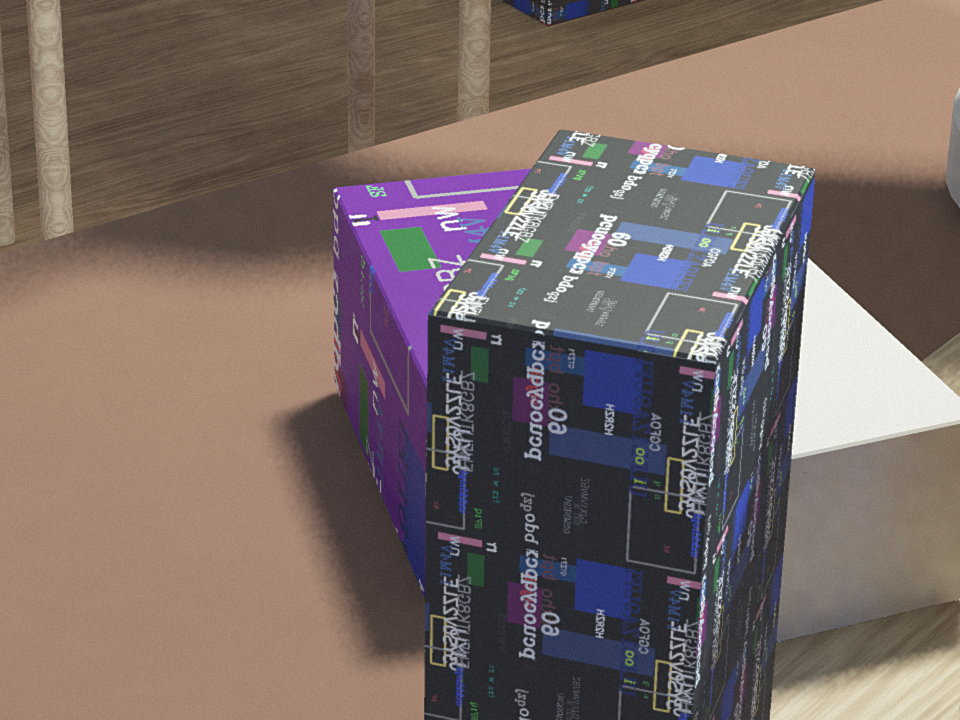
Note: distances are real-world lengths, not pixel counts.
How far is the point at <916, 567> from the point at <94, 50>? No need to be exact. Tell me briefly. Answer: Roughly 2.63 m in a straight line.
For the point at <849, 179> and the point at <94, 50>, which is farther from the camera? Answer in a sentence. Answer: The point at <94, 50>, it's more distant.
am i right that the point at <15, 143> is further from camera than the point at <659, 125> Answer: yes
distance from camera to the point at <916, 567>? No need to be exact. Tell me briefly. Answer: Estimated at 0.82 m.
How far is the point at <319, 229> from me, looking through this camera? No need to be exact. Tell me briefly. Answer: 1.04 m, roughly.
